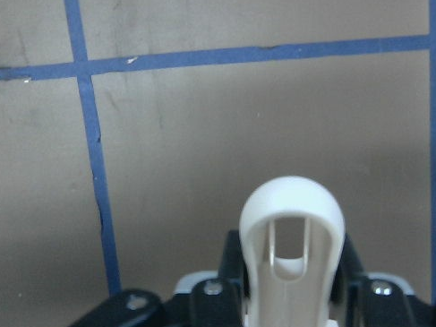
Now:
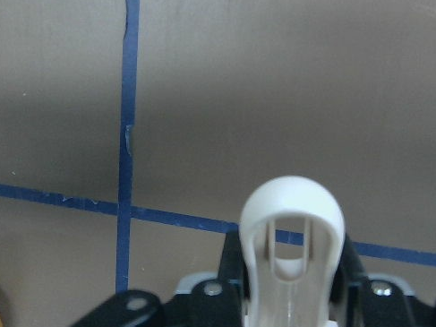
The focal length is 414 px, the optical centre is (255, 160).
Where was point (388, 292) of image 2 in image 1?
on the gripper
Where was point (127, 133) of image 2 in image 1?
hidden
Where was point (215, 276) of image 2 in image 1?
on the gripper
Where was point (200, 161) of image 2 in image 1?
hidden
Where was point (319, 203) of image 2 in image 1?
moved
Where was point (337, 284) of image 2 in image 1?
on the gripper
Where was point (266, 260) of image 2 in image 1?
moved
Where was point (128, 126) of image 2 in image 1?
hidden
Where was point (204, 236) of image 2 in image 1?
out of view
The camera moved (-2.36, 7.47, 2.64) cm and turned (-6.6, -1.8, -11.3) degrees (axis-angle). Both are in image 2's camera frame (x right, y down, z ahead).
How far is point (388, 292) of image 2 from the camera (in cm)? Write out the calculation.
In image 1: it moves with the camera, so can't triangulate
Depth ≈ 10.4 cm
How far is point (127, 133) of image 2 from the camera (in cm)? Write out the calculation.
In image 1: hidden, so can't triangulate
Depth ≈ 29.6 cm
